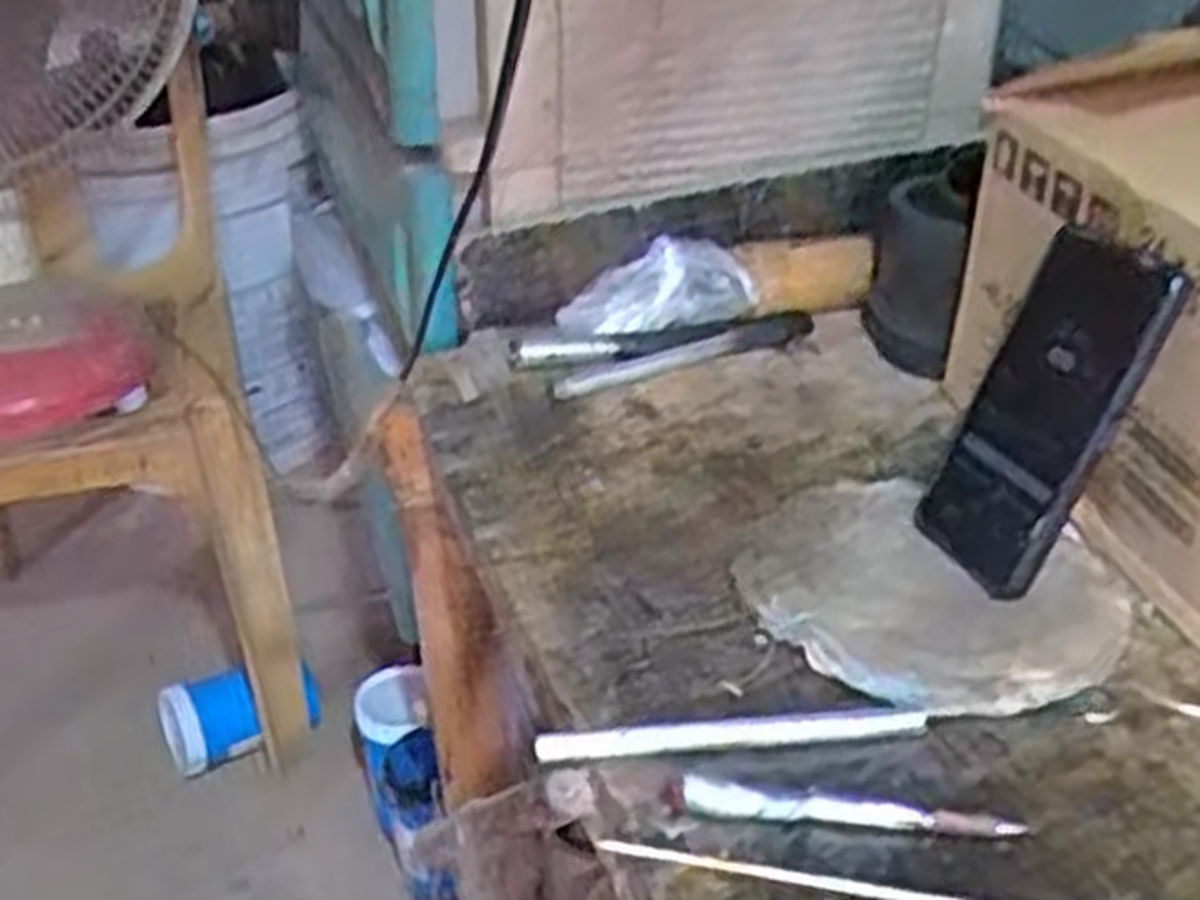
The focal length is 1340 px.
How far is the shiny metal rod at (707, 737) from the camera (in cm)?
56.7
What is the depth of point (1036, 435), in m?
0.605
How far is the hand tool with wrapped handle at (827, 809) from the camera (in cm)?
52.2
